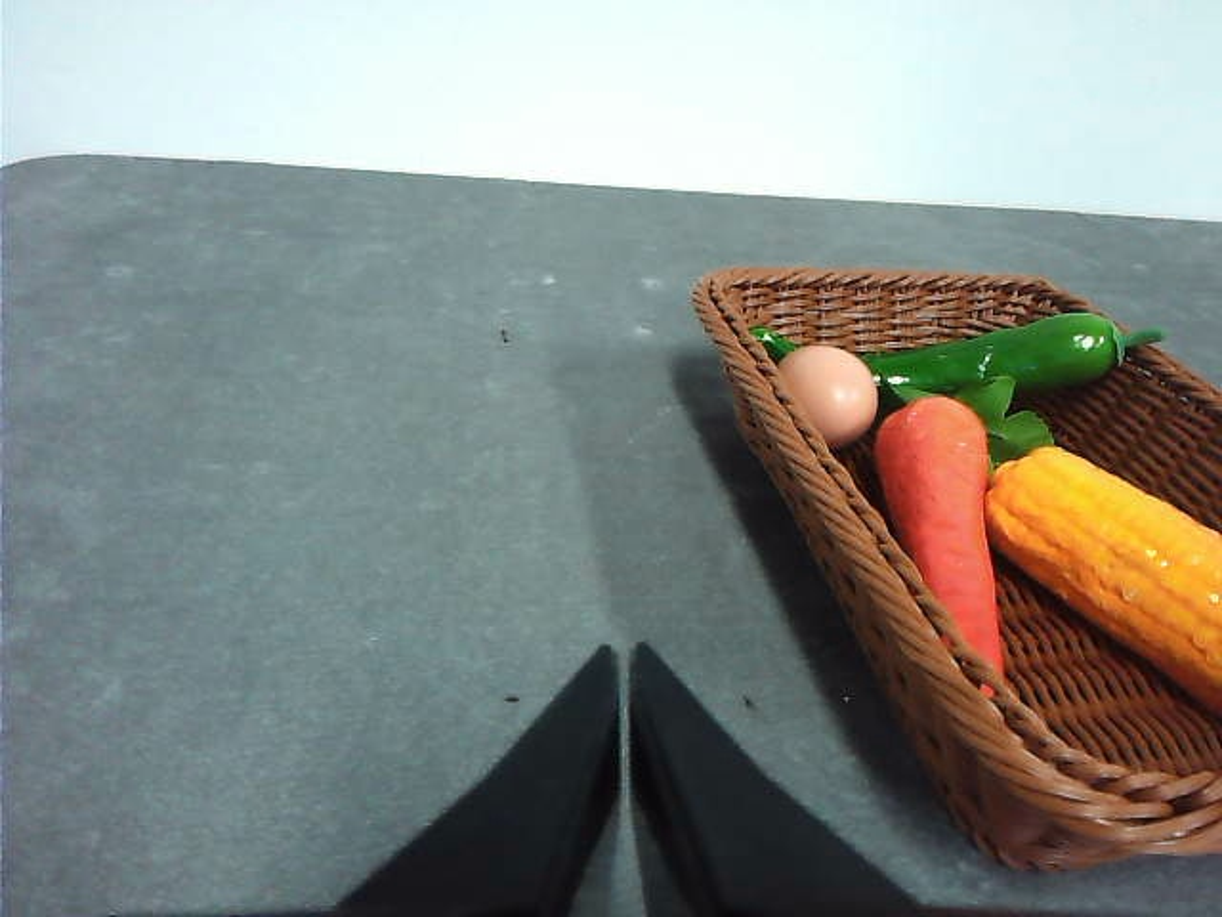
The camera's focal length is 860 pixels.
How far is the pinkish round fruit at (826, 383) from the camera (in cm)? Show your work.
Physical size ≈ 4.5 cm
Endpoints: (795, 352), (869, 426)
Apparent size = sqrt((869 - 795)^2 + (426 - 352)^2) = 105 px
Distance = focal length * physical size / apparent size = 860 * 4.5 / 105 = 36.9 cm
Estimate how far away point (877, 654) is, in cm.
26.8
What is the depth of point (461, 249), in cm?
56.4
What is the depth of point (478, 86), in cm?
64.3
